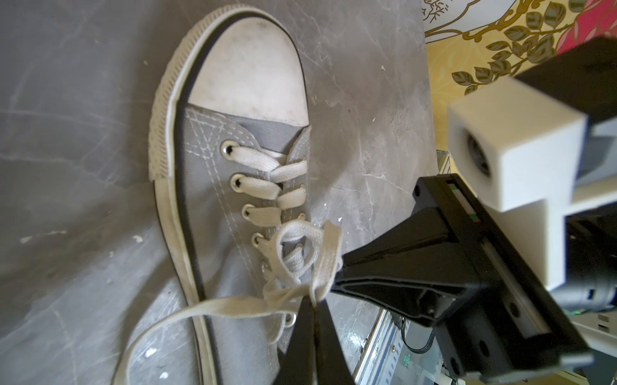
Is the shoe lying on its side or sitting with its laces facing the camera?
The shoe is sitting with its laces facing the camera.
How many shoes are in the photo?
There is one shoe in the photo.
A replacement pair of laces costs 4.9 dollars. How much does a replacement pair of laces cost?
A replacement pair of laces costs 4.9 dollars.
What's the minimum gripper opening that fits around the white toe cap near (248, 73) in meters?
0.053 m
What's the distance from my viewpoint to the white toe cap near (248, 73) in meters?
0.102 m
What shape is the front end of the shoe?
The front end of the shoe is rounded.
